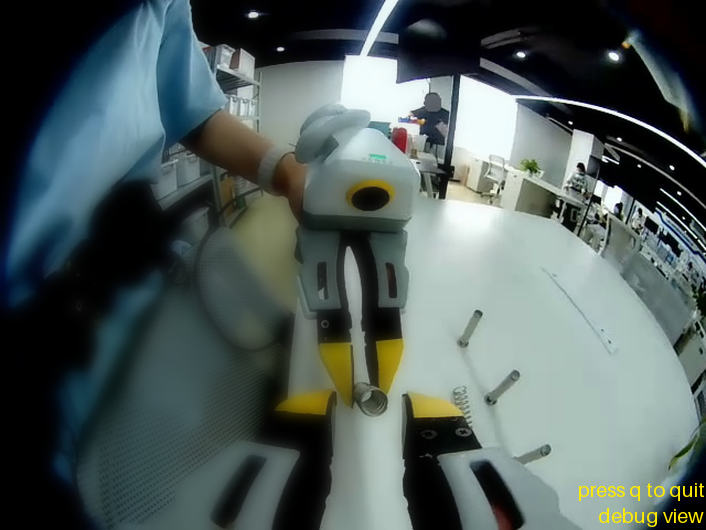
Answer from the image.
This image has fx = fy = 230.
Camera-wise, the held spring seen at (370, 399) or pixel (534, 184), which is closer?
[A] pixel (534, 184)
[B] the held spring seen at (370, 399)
B
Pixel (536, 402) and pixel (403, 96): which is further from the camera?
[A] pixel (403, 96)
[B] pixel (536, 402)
A
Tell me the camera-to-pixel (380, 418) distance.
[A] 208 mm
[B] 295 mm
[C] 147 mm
A
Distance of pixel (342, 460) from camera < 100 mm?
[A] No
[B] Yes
A
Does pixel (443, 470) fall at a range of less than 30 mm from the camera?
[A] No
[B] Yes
A
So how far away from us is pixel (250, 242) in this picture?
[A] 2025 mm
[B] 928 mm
A
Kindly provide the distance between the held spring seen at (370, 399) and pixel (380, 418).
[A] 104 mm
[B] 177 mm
A
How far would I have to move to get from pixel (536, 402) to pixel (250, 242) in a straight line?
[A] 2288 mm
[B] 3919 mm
A
